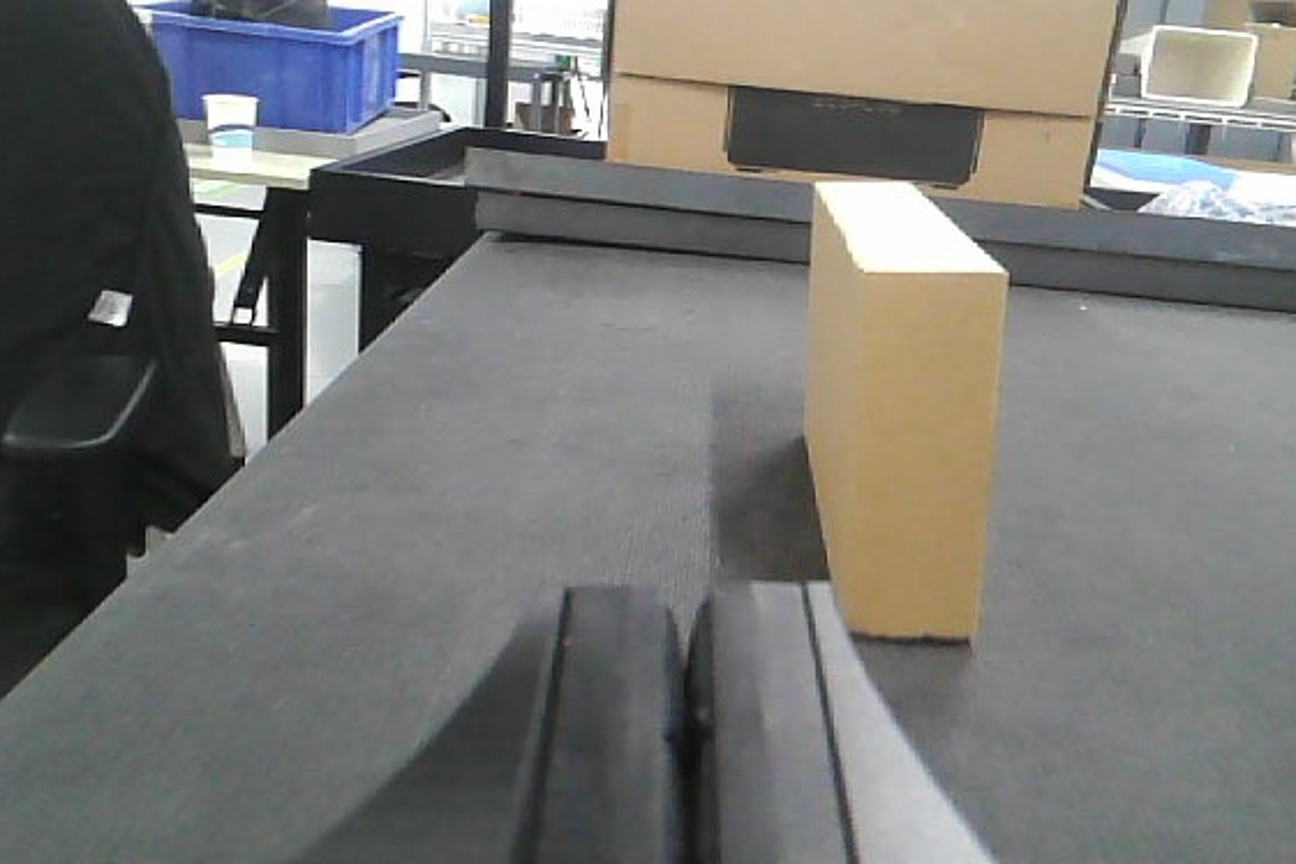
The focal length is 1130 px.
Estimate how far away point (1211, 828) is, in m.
0.36
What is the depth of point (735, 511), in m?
0.56
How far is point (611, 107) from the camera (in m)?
1.08
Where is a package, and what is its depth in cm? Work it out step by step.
Position in the image: (807, 61)
Endpoints: (610, 43), (1100, 91)
Size in the image = √((1100 - 610)² + (91 - 43)²) = 492 px
True size ≈ 45.9 cm
Distance = focal length · true size / size in the image = 1130 · 45.9 / 492 = 105.4 cm
